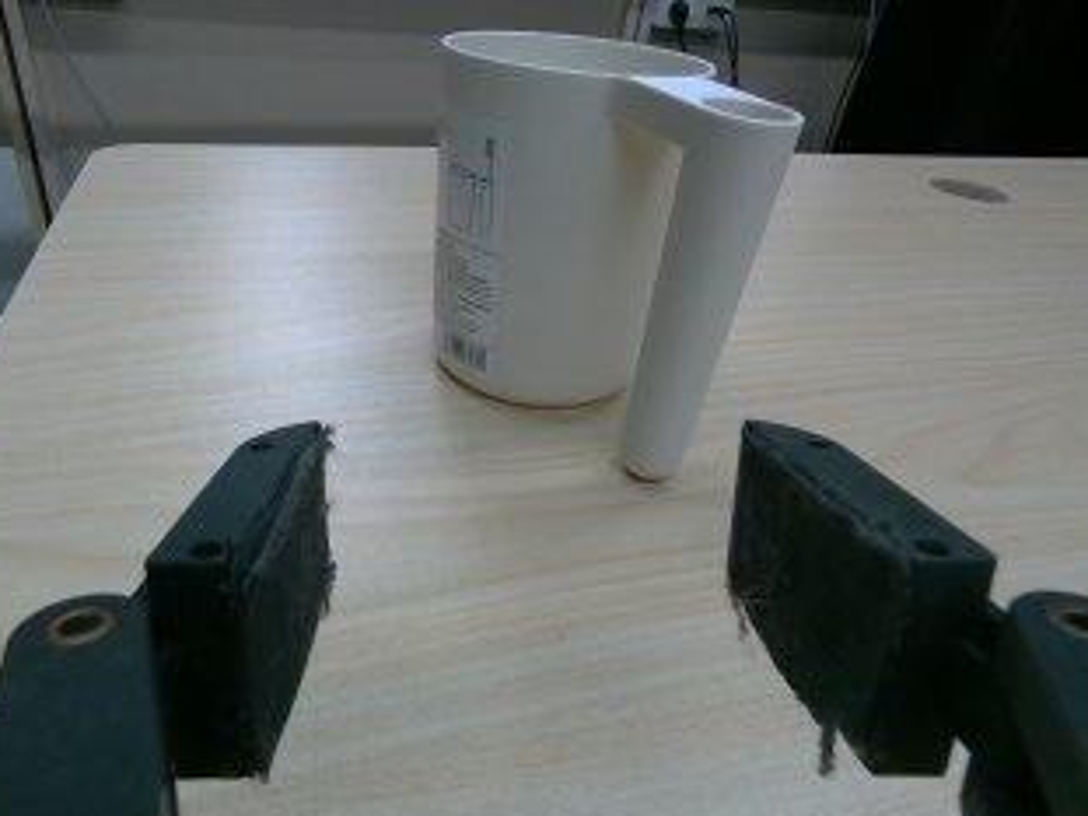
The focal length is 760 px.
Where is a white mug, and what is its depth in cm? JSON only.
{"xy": [613, 162], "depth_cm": 19.1}
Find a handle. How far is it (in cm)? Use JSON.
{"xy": [732, 131], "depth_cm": 15.3}
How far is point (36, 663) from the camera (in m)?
0.061
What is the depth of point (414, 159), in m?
0.462
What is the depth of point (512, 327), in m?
0.222
